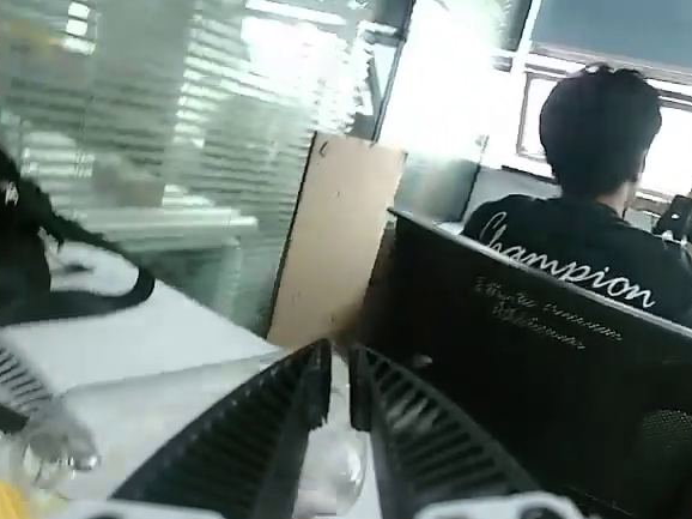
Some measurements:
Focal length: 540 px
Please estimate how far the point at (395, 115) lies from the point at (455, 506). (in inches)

Going straight from the point at (395, 115) to the point at (455, 506) covers 62.0 inches.

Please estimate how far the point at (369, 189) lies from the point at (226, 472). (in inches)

Going straight from the point at (369, 189) to the point at (226, 472) covers 53.4 inches.

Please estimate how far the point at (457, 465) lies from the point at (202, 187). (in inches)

Going straight from the point at (457, 465) to the point at (202, 187) covers 43.4 inches.

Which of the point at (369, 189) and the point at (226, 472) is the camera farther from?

Of the pair the point at (369, 189) and the point at (226, 472), the one farther out is the point at (369, 189).

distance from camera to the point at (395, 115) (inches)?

The point at (395, 115) sits 62.2 inches from the camera.

